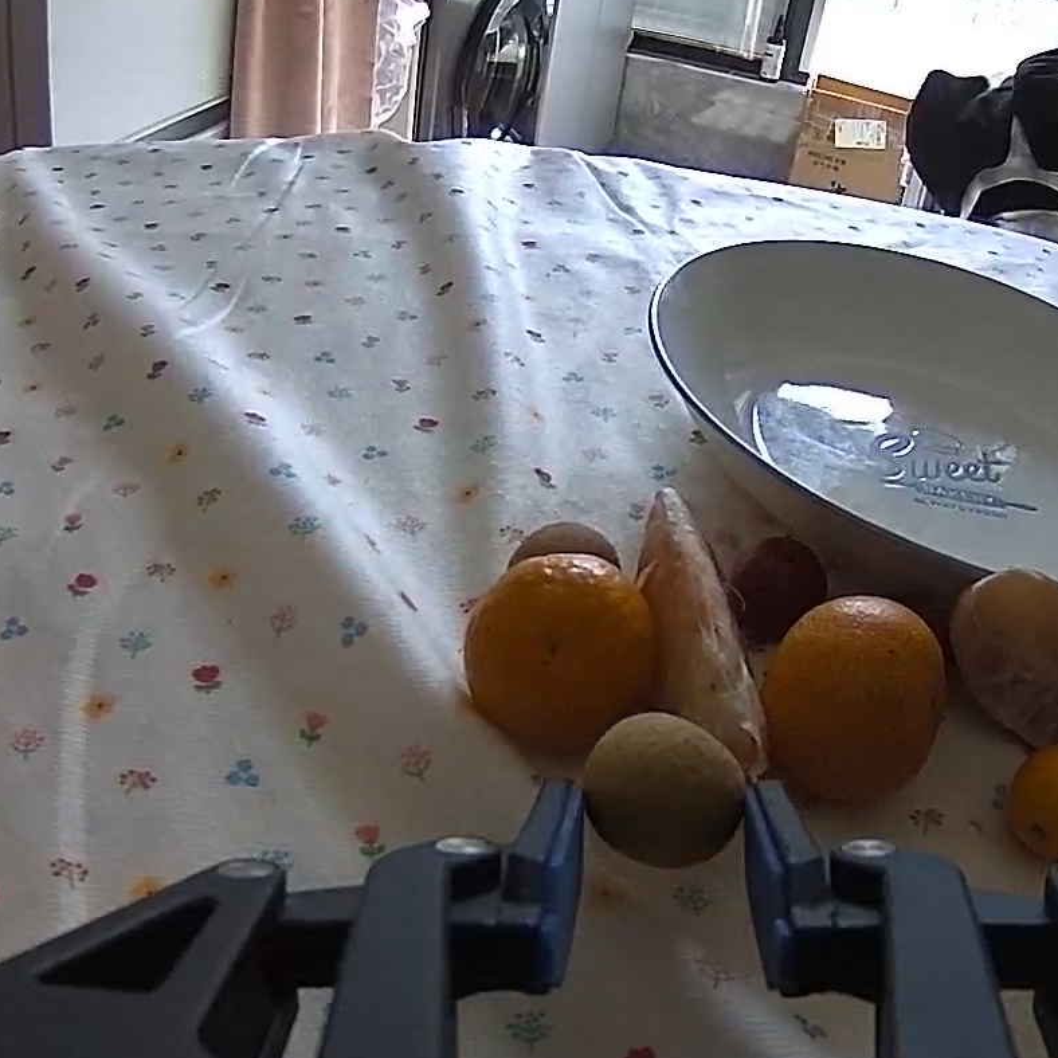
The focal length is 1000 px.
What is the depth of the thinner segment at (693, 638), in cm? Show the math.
Physical span: about 1.6 cm
Edge pixels: (658, 649), (736, 625)
Span in the image = sqrt((736 - 658)^2 + (649 - 625)^2) = 82 px
Depth = focal length * physical span / span in the image = 1000 * 1.6 / 82 = 19.5 cm
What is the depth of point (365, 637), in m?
0.209
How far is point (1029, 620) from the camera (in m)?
0.210
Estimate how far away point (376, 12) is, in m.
1.139
